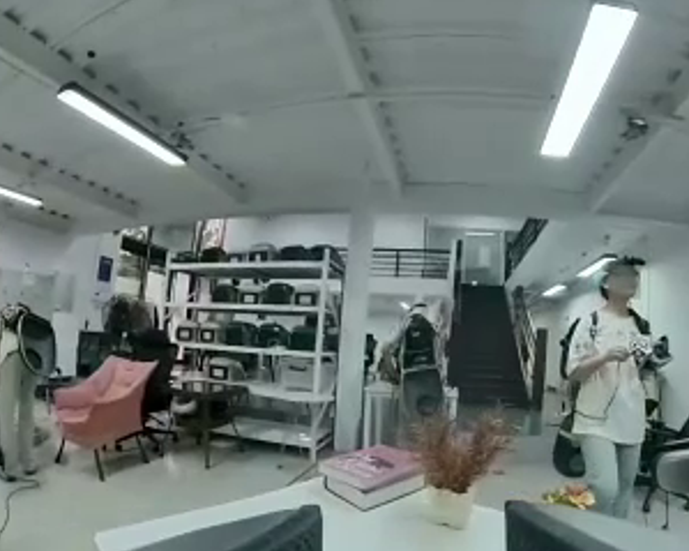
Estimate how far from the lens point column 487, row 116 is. 2.42 m
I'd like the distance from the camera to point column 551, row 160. 2.72 m
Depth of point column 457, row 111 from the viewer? 2.45 m
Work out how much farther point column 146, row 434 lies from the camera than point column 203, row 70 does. 0.68 m
